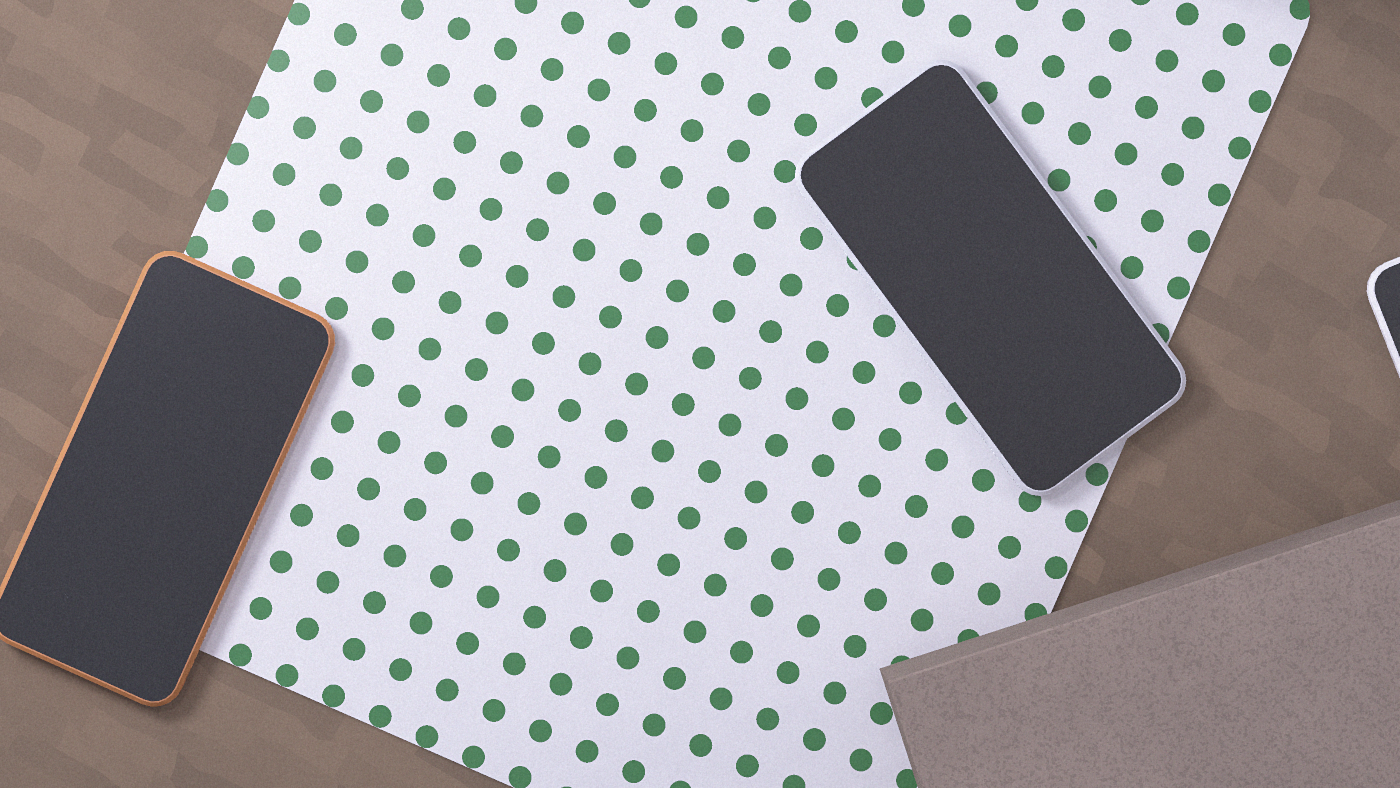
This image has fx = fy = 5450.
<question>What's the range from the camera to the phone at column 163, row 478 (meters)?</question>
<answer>2.0 m</answer>
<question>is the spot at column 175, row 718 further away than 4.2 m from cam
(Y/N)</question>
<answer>N</answer>
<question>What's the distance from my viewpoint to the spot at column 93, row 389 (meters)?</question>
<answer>2.0 m</answer>
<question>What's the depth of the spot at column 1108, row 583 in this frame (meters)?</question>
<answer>2.0 m</answer>
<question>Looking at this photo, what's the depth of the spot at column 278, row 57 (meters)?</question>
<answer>2.0 m</answer>
